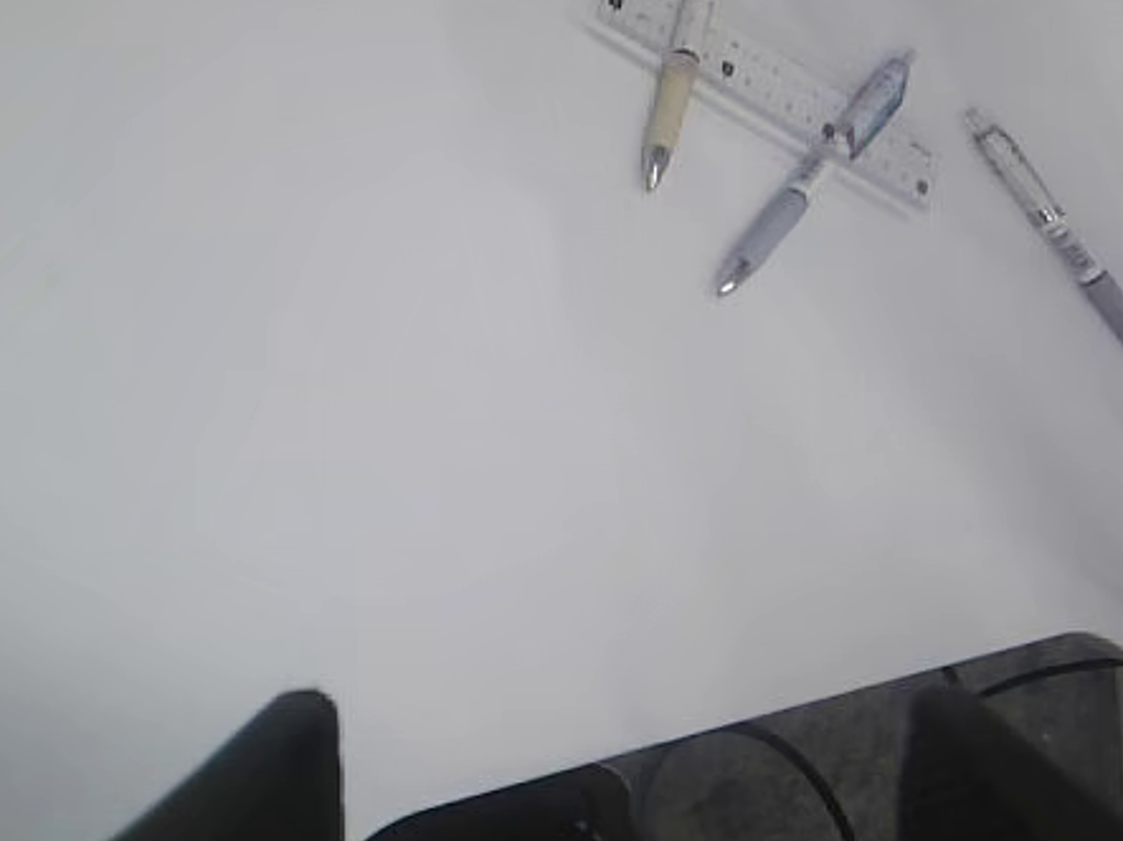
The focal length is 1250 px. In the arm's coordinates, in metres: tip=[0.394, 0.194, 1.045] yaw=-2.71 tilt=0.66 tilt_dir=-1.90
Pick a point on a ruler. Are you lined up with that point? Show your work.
Ruler: at (761, 87)
Going straight down, the gripper lands at: (159, 634)
Offset right in the image ≈ 0.224 m
Offset up in the image ≈ 0.213 m
Image right, in the arm's axes = (cos(yaw), sin(yaw)) = (cos(-2.71), sin(-2.71)) = (-0.908, -0.418)
Image up, in the arm's axes = (-sin(yaw), cos(yaw)) = (0.418, -0.908)
Move = offset right × image right + offset up × image up = 0.224 × (-0.908, -0.418) + 0.213 × (0.418, -0.908) = (-0.114, -0.287) m
Target = tip + move = (0.394, 0.194) + (-0.114, -0.287) = (0.280, -0.093) m
Distance to move = √((-0.114)² + (-0.287)²) = 0.309 m
Lined up (within 0.02 m)? 0.309 ≥ 0.02, so no
